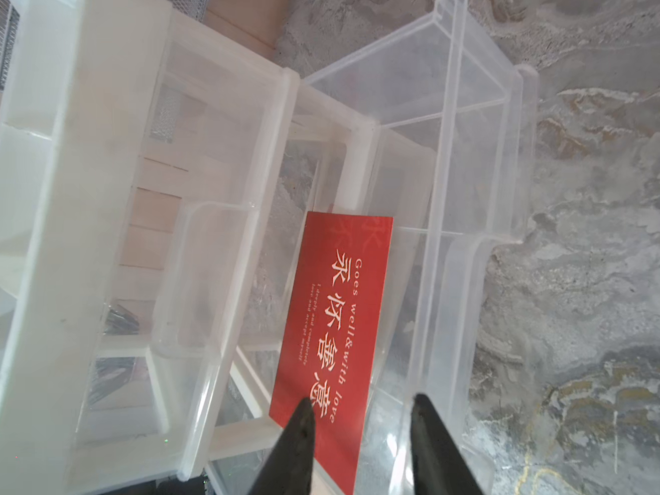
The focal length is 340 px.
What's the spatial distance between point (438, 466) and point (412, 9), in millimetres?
~367 mm.

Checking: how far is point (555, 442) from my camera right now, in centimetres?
~17.7 cm.

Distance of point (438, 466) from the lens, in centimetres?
~7.0 cm.

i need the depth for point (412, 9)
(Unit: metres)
~0.317 m.

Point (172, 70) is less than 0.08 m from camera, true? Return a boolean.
False

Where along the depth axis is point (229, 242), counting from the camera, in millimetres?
~201 mm.

